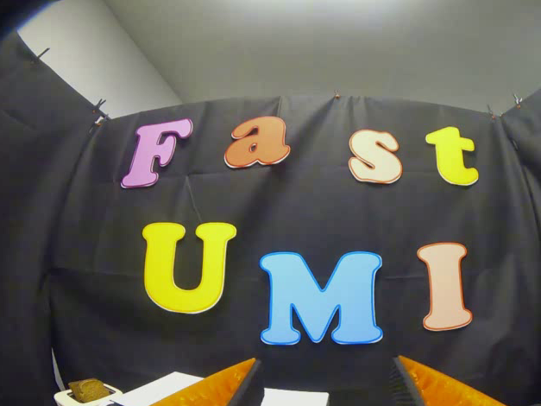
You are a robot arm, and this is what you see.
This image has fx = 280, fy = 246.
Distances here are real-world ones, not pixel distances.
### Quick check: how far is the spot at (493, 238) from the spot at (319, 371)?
around 70.2 centimeters

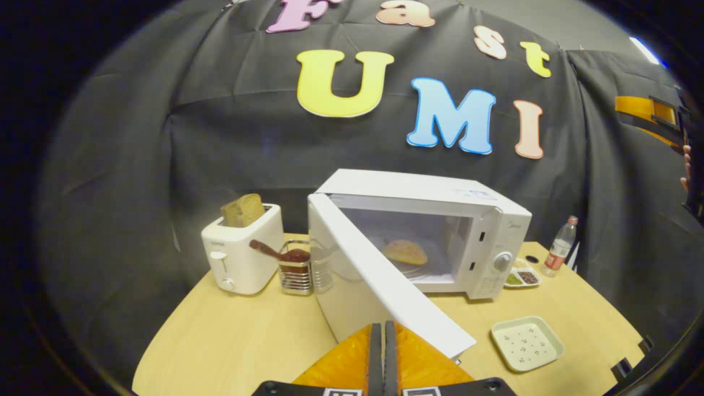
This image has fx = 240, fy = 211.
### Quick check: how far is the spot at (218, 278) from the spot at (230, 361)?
around 22.3 centimeters

